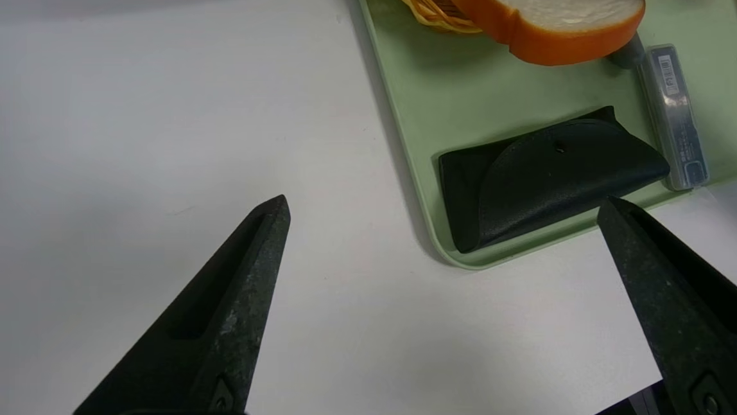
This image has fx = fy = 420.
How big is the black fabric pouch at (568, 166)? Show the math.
Actual size ≈ 16.1 cm
Edge pixels: (445, 206), (644, 142)
Size in the image = √((644 − 445)² + (206 − 142)²) = 209 px
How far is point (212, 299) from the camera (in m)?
0.083
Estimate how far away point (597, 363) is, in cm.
32.8
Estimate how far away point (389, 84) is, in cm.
29.1
